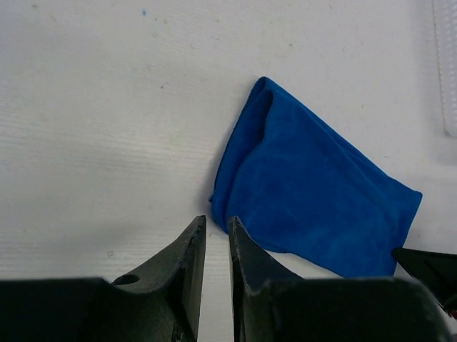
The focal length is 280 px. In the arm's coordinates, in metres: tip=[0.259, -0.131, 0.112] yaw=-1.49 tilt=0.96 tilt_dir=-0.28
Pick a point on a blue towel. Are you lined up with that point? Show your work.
Blue towel: pixel (314, 199)
Where the gripper would land, going straight down: (168, 204)
Gap right in the image ≈ 0.161 m
Gap up in the image ≈ 0.002 m
Image right, in the arm's axes = (cos(yaw), sin(yaw)) = (cos(-1.49), sin(-1.49)) = (0.081, -0.997)
Image up, in the arm's axes = (-sin(yaw), cos(yaw)) = (0.997, 0.081)
Move = gap right × image right + gap up × image up = 0.161 × (0.081, -0.997) + 0.002 × (0.997, 0.081) = (0.015, -0.160) m
Target = tip + move = (0.259, -0.131) + (0.015, -0.160) = (0.274, -0.291) m
Length of the move = √(0.015² + (-0.160)²) = 0.161 m
Lined up (within 0.02 m)? 0.161 ≥ 0.02, so no
